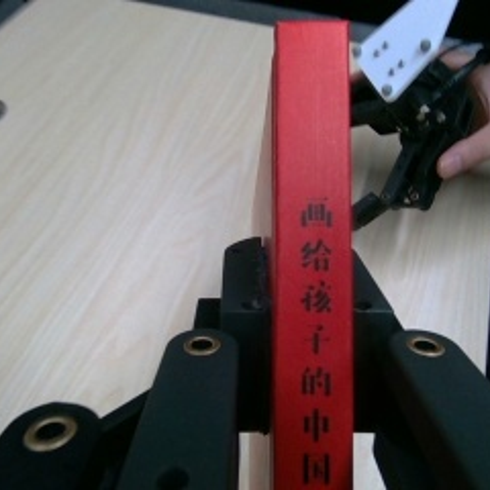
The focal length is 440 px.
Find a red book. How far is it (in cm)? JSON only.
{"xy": [311, 235], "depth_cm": 7.2}
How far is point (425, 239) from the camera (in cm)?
36.9
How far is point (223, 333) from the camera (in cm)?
7.7
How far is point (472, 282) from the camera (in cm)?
34.6
